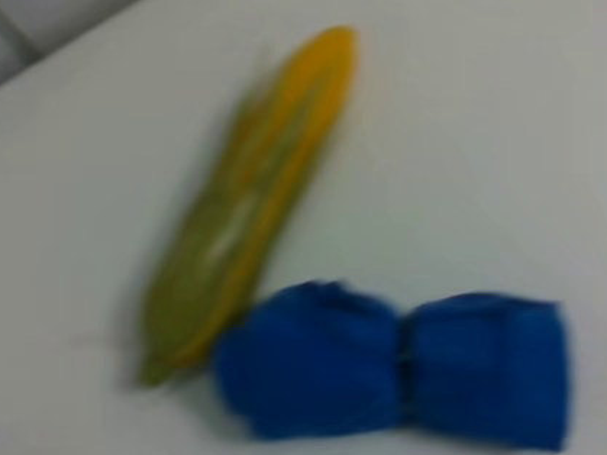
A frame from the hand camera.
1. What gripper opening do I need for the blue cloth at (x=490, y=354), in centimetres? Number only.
6.9
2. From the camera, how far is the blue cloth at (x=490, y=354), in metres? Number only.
0.384
